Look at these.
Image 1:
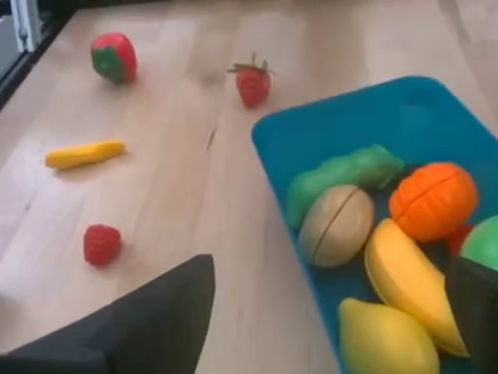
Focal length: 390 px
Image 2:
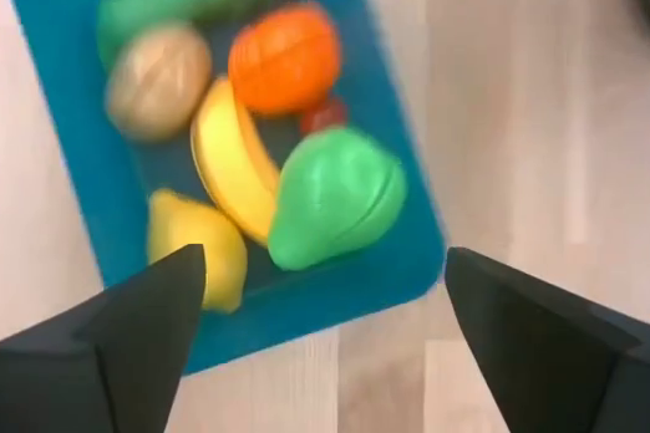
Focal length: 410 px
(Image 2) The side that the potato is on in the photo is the left.
